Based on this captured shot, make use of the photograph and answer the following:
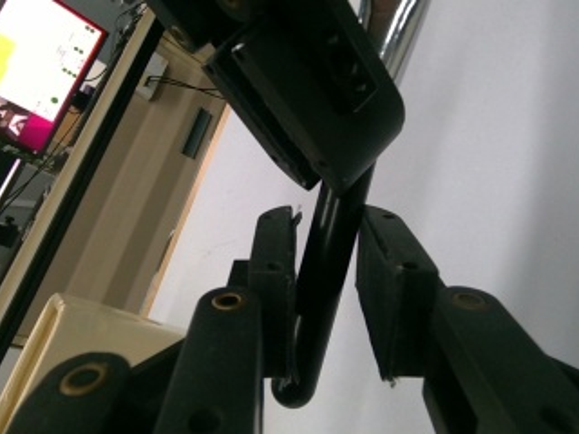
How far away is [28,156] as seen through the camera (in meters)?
1.60

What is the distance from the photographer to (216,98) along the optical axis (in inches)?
65.55

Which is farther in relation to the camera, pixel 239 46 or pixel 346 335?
pixel 346 335

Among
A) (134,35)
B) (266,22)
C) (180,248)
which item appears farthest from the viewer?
(134,35)

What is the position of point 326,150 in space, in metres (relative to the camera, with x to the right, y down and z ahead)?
(0.008, -0.014, 0.081)

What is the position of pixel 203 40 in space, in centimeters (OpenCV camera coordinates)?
(-2.0, -4.2, 9.3)

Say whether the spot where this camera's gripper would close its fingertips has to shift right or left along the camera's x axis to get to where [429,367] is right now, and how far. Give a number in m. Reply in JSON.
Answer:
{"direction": "right", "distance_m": 0.017}

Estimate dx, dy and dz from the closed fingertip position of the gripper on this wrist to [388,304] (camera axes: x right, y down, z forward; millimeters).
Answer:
(10, 9, -38)

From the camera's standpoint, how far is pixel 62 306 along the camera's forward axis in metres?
0.19

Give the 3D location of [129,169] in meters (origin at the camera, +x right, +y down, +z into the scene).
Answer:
(-0.590, -0.177, 1.440)

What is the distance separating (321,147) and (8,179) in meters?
1.86

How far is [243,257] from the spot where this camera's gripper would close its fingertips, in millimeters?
198

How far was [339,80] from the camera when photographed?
7.6cm

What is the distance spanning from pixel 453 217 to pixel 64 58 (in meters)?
1.90

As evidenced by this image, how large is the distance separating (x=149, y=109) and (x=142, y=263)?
58.2cm

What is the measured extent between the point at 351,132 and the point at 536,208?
0.10m

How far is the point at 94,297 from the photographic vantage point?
135.7 cm

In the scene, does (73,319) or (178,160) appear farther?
(178,160)

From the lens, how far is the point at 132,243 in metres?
1.45

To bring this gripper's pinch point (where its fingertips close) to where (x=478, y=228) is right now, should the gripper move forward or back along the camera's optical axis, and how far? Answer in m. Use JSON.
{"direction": "forward", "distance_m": 0.044}

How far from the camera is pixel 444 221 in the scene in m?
0.17

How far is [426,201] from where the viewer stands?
0.605ft

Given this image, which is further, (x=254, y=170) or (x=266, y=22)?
(x=254, y=170)

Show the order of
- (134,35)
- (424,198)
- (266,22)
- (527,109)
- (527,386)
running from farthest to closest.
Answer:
1. (134,35)
2. (424,198)
3. (527,109)
4. (266,22)
5. (527,386)

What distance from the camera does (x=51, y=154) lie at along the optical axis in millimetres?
1648

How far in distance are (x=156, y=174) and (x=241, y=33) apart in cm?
152.3
